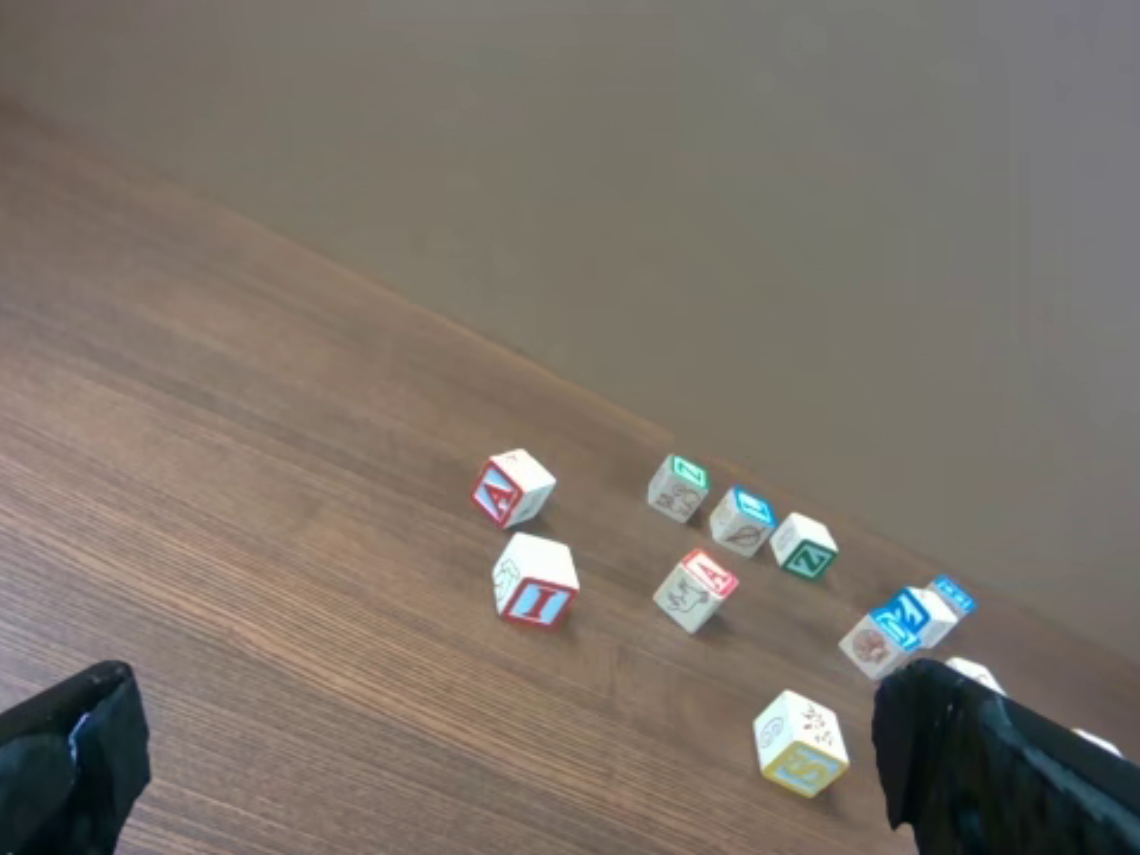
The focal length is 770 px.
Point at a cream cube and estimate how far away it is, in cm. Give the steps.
Position in the image: (799, 744)
Endpoints: (768, 776), (832, 712)
Size in the image = sqrt((832 - 768)^2 + (776 - 712)^2) = 91 px
Actual size ≈ 4.3 cm
Depth = focal length * actual size / size in the image = 770 * 4.3 / 91 = 36.4 cm
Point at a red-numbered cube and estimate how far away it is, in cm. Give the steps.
Position in the image: (514, 485)
Endpoints: (487, 515), (535, 462)
Size in the image = sqrt((535 - 487)^2 + (515 - 462)^2) = 72 px
Actual size ≈ 3.9 cm
Depth = focal length * actual size / size in the image = 770 * 3.9 / 72 = 41.7 cm
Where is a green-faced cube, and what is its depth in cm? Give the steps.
Position in the image: (803, 547)
Endpoints: (775, 532), (833, 561)
Size in the image = sqrt((833 - 775)^2 + (561 - 532)^2) = 65 px
Actual size ≈ 4.2 cm
Depth = focal length * actual size / size in the image = 770 * 4.2 / 65 = 49.8 cm
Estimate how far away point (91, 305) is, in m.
0.42
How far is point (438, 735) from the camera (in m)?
0.29
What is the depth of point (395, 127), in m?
0.56
